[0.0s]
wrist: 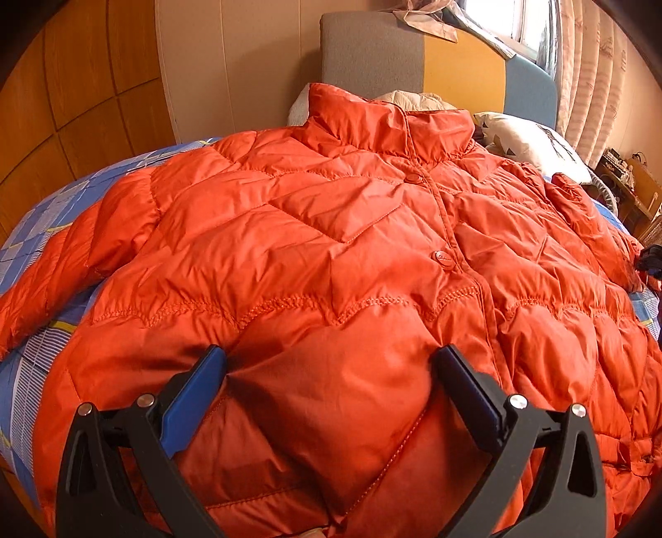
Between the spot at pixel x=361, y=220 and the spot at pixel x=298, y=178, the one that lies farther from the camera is the spot at pixel x=298, y=178.
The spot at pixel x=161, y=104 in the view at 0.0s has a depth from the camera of 94.2 cm.
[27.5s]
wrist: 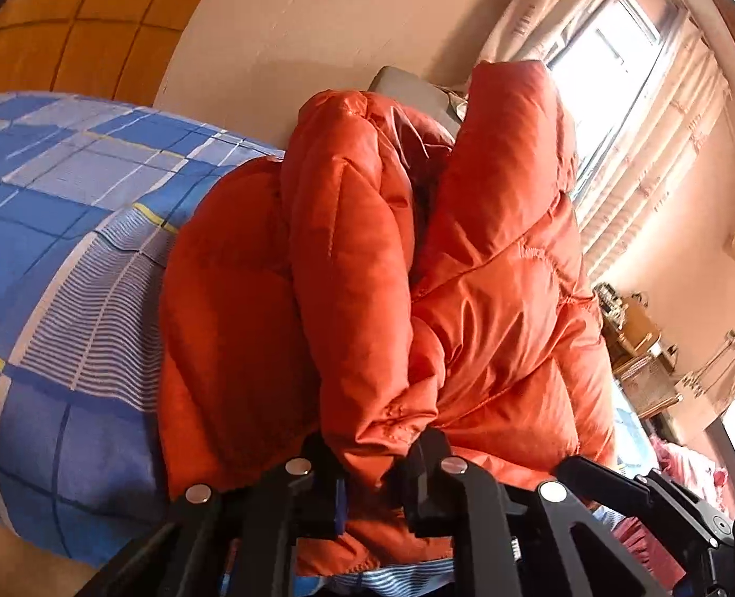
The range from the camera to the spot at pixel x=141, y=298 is 15.9 cm.
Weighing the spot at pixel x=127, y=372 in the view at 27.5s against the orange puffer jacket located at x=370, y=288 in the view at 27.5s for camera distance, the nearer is the orange puffer jacket located at x=370, y=288 in the view at 27.5s.
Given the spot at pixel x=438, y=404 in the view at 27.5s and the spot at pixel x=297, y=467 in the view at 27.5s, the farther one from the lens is the spot at pixel x=438, y=404 in the view at 27.5s.
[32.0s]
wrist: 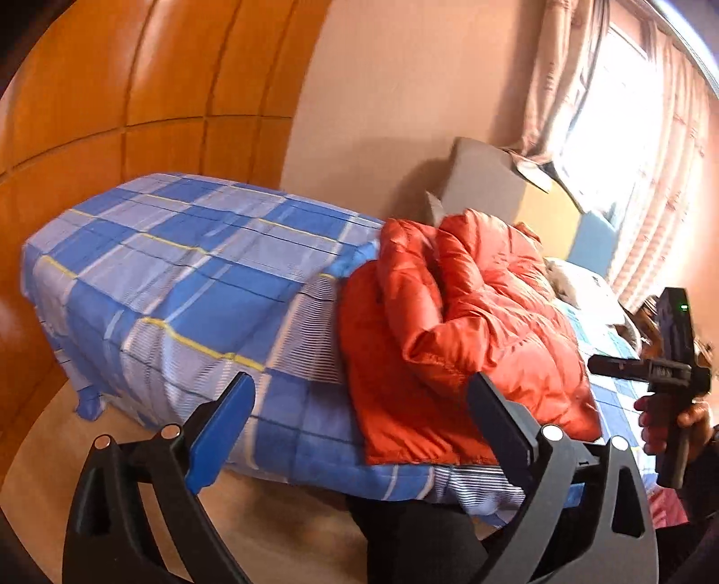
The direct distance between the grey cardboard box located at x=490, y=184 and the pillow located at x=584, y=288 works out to 64.1 cm.
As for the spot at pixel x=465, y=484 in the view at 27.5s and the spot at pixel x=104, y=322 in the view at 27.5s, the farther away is the spot at pixel x=104, y=322 in the view at 27.5s.
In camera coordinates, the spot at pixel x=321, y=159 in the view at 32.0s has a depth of 150.3 cm.
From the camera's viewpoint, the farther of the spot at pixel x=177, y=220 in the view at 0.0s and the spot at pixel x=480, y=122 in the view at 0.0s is the spot at pixel x=480, y=122 in the view at 0.0s.
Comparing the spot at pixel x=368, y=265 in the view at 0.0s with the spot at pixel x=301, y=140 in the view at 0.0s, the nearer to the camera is the spot at pixel x=368, y=265 in the view at 0.0s.
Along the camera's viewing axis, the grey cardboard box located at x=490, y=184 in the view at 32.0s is 111.6 cm out.
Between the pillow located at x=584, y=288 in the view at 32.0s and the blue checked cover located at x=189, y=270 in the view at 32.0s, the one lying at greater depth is the pillow.
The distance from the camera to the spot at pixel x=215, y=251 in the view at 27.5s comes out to 14.0 cm.
